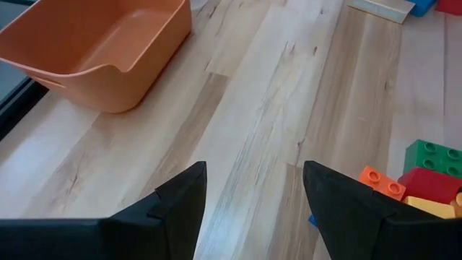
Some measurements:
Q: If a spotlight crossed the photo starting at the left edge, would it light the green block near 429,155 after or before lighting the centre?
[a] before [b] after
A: b
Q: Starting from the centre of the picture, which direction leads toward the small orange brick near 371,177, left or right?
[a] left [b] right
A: b
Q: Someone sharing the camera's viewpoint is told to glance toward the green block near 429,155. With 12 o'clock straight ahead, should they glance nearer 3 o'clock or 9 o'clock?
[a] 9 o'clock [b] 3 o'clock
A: b
